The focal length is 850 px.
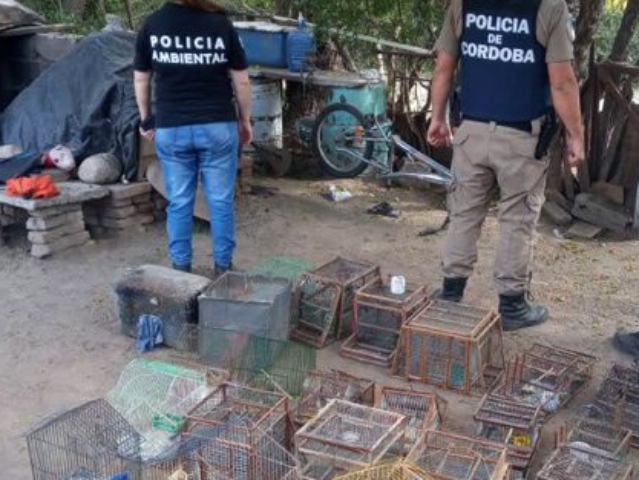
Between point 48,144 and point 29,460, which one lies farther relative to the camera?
point 48,144

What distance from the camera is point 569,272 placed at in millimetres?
6738

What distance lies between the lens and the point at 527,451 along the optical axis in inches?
155

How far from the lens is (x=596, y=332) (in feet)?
18.4

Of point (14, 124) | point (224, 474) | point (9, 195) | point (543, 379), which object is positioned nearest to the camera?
point (224, 474)

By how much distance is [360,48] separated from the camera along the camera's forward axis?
993 cm

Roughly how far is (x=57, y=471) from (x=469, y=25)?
3.38 metres

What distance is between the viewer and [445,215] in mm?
8206

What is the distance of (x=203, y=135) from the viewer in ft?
18.7

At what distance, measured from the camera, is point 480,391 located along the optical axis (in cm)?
487

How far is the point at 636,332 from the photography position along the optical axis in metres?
5.51

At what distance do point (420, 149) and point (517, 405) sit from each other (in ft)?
18.6

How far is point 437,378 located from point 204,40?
259 centimetres

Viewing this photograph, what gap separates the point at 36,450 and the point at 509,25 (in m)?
3.43

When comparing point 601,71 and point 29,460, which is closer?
point 29,460

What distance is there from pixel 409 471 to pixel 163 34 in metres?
3.32

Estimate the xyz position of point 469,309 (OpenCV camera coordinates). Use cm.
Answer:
(92, 42, 512)

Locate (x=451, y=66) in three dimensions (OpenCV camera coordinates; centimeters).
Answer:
(83, -109, 536)

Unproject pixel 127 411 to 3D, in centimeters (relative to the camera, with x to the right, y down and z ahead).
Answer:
(-105, 94, 464)

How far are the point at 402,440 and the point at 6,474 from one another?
6.41 ft

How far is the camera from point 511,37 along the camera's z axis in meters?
4.94

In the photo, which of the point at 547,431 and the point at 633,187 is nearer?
the point at 547,431

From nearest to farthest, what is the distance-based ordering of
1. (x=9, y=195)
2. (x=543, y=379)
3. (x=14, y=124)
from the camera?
(x=543, y=379) < (x=9, y=195) < (x=14, y=124)
